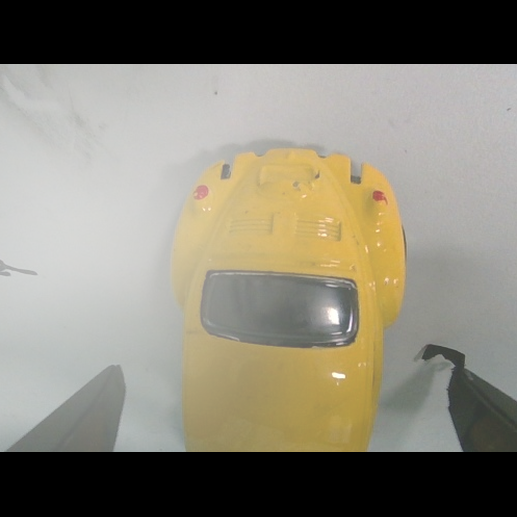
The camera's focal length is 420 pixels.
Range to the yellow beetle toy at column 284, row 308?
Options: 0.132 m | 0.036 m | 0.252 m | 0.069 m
0.069 m
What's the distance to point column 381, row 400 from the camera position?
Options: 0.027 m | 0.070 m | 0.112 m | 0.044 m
0.112 m
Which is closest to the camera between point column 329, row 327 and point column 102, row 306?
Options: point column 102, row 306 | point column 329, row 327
point column 329, row 327
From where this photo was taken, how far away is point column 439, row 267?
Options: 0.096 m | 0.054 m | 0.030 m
0.096 m
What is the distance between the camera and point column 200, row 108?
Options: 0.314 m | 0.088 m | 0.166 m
0.088 m
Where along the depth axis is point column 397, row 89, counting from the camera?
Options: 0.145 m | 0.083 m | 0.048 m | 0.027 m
0.083 m
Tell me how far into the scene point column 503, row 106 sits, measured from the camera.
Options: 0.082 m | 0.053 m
0.082 m
